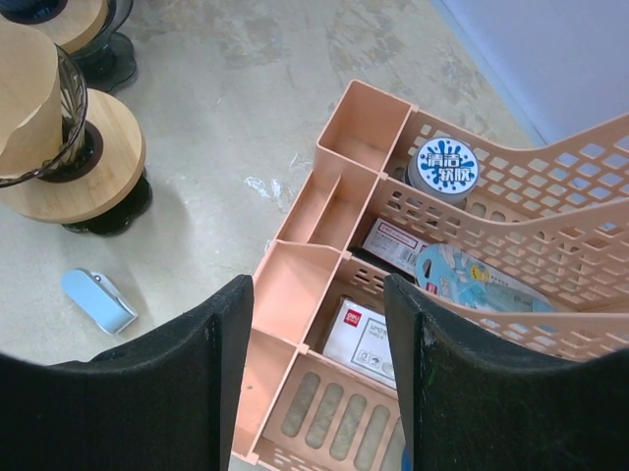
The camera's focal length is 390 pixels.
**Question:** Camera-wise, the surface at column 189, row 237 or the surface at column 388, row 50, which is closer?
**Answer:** The surface at column 189, row 237, by the look of it.

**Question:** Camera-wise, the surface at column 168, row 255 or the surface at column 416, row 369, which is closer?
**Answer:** The surface at column 416, row 369, by the look of it.

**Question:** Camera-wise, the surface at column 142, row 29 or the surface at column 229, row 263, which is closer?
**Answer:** The surface at column 229, row 263, by the look of it.

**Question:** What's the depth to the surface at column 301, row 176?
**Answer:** Approximately 42.6cm.

